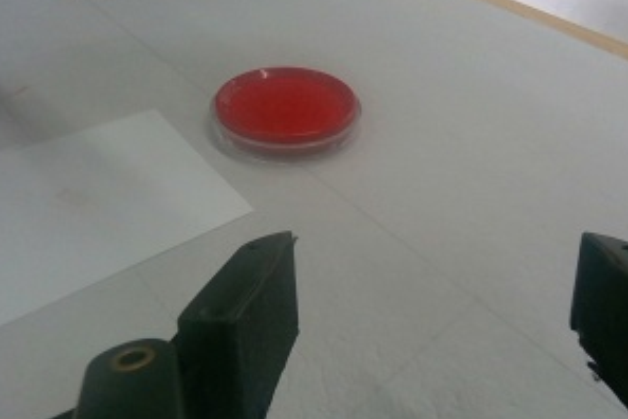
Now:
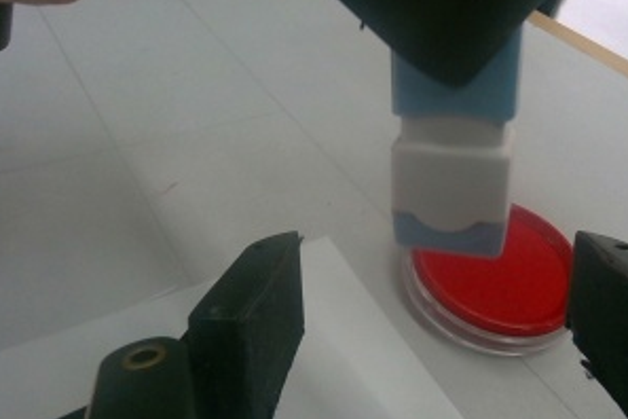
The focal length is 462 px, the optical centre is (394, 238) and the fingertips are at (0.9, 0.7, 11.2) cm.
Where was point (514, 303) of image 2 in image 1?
[304, 119]
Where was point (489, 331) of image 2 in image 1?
[280, 143]
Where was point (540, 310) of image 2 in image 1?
[328, 117]
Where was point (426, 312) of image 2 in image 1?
[230, 144]
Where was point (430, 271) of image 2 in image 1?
[229, 114]
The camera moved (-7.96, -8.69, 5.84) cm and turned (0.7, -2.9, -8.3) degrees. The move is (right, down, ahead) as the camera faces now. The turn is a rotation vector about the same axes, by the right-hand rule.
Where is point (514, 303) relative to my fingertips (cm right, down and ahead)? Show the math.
Same point in image 1: (304, 119)
Lens distortion: small
Without the rotation = (304, 119) rotated by (-0.7, 2.9, 8.3) degrees = (346, 116)
Disparity in y = 116 - 303 = -187 px
Pixels from centre = 116 - 238 = -122 px
Depth = (focal length * move down - pixels from centre * move ahead) / disparity = (462 * (-8.69) - (-122) * 5.84) / (-187) = (-4014.78 - (-712.48)) / (-187) = -3302.3 / (-187) = 17.7 cm
Right of the camera = (x - centre x) * depth / focal length = (514 - 394) * 17.7 / 462 = 4.6 cm
Down from the camera = (y - centre y) * depth / focal length = (303 - 238) * 17.7 / 462 = 2.5 cm
From the fingertips = (right, down, depth) - fingertips = (4.6, 2.5, 17.7) - (0.9, 0.7, 11.2) = (3.7, 1.8, 6.5) cm
Between the fingers? no
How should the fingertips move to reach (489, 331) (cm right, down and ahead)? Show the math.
Same point in image 1: (280, 143)
Lens distortion: small
Without the rotation = (280, 143) rotated by (-0.7, 2.9, 8.3) degrees = (319, 136)
Disparity in y = 136 - 331 = -195 px
Pixels from centre = 136 - 238 = -102 px
Depth = (focal length * move down - pixels from centre * move ahead) / disparity = (462 * (-8.69) - (-102) * 5.84) / (-195) = (-4014.78 - (-595.68)) / (-195) = -3419.1 / (-195) = 17.5 cm
Right of the camera = (x - centre x) * depth / focal length = (489 - 394) * 17.5 / 462 = 3.6 cm
Down from the camera = (y - centre y) * depth / focal length = (331 - 238) * 17.5 / 462 = 3.5 cm
From the fingertips = (right, down, depth) - fingertips = (3.6, 3.5, 17.5) - (0.9, 0.7, 11.2) = (2.7, 2.8, 6.3) cm
Between the fingers? no
